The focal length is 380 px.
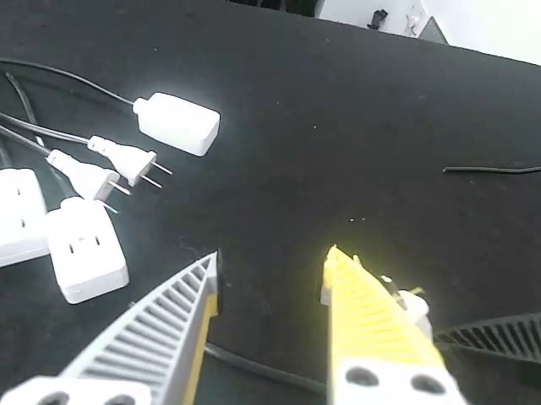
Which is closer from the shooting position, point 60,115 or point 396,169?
point 60,115

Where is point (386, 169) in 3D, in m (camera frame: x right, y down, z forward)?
(0.100, -0.022, 0.304)

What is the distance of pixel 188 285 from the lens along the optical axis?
11.0 cm

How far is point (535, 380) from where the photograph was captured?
0.224m

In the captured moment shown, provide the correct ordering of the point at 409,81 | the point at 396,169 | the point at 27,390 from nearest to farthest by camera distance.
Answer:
the point at 27,390 < the point at 396,169 < the point at 409,81

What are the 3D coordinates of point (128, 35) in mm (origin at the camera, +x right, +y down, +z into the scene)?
(-116, -143, 341)

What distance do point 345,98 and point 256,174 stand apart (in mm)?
132

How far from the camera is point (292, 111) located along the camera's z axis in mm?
323

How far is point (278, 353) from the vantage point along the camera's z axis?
20.3cm

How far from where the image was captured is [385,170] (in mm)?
303

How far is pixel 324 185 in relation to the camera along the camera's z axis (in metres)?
0.280

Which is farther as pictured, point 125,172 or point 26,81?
point 26,81

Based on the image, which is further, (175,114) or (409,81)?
(409,81)

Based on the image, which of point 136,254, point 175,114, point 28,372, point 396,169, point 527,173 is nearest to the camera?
point 28,372

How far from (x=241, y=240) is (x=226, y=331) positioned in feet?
0.184

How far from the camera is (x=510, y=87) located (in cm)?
42.0

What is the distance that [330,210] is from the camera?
0.268 metres

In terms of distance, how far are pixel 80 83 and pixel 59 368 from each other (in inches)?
8.09

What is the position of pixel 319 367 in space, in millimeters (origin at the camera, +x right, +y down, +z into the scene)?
(31, 90, 203)

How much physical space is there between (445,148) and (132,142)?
25.8 centimetres

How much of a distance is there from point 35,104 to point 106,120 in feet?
0.166

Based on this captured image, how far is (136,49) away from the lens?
1.085 feet

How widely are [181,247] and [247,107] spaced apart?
140mm
